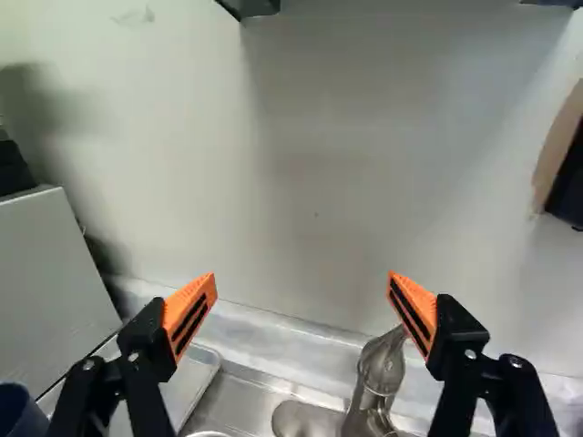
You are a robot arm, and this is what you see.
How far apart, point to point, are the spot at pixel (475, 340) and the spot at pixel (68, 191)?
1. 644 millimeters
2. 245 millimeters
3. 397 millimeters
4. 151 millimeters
1
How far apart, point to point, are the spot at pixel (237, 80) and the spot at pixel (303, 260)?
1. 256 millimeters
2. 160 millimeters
1
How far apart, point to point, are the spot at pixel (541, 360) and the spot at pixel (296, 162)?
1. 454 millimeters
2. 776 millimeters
1
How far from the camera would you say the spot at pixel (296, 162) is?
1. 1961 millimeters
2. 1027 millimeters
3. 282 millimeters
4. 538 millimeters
3
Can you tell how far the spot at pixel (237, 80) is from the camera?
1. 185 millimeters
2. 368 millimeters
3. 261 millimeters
3
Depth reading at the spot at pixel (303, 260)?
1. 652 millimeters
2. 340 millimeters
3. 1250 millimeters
2
